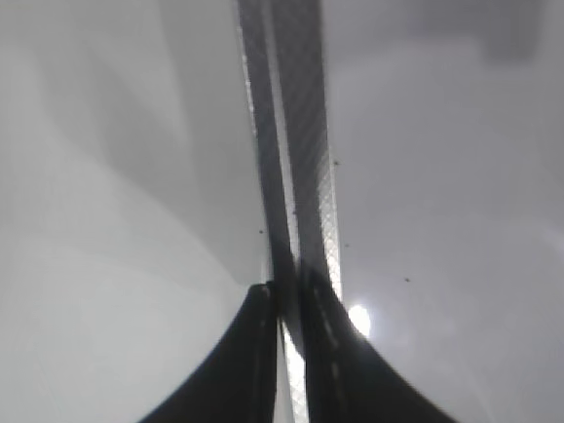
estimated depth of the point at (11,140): 11.5 centimetres
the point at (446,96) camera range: 11.3 centimetres
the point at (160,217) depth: 12.6 centimetres
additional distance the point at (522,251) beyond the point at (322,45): 2.6 centimetres
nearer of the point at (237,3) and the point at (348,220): The point at (237,3)
